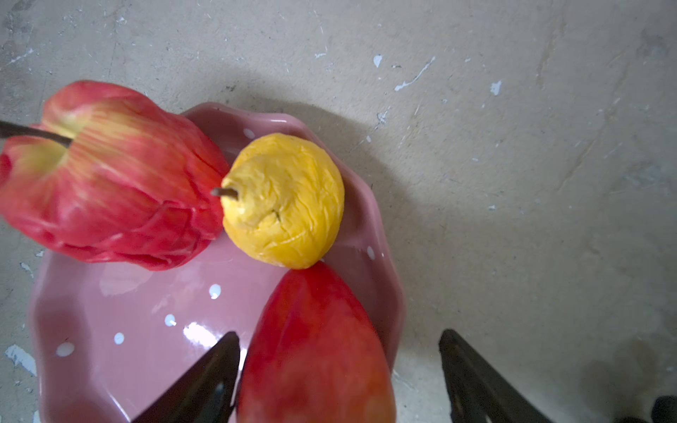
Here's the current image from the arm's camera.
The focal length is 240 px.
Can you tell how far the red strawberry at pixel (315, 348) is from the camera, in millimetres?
It's about 80 millimetres away.
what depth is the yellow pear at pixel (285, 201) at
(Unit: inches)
Its depth is about 3.2 inches.
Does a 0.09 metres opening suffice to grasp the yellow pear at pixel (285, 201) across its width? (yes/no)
yes
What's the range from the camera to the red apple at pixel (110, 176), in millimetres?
Maybe 73 millimetres.
